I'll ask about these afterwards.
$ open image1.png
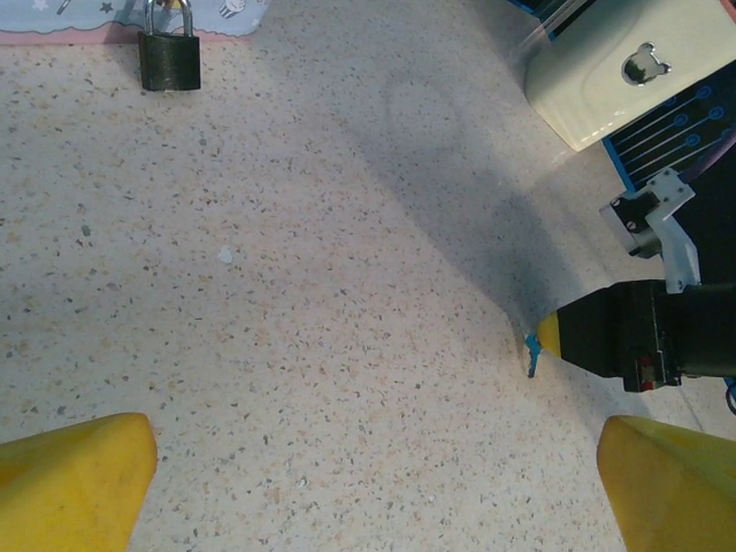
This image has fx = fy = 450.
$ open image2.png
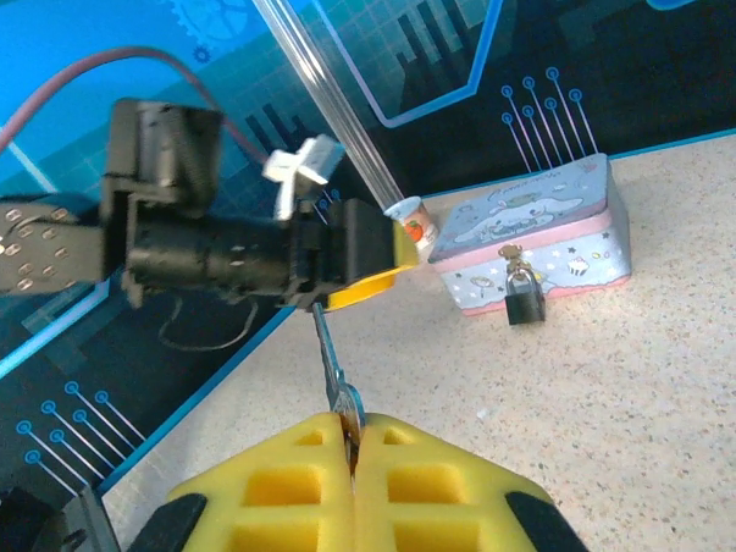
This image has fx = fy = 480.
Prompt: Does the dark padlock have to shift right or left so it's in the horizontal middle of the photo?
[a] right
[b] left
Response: b

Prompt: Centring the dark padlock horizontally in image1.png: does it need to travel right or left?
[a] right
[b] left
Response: a

